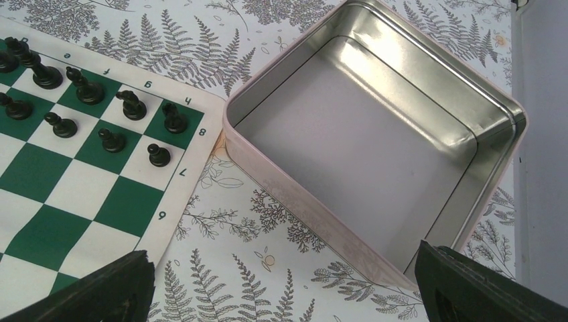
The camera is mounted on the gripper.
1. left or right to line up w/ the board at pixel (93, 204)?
left
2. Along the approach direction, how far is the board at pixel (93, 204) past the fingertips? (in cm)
10.1
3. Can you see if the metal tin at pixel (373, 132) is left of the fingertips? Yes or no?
no
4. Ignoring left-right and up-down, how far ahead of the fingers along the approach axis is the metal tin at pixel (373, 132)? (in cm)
18.6
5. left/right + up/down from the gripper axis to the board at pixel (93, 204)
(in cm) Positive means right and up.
-14.6, -4.5
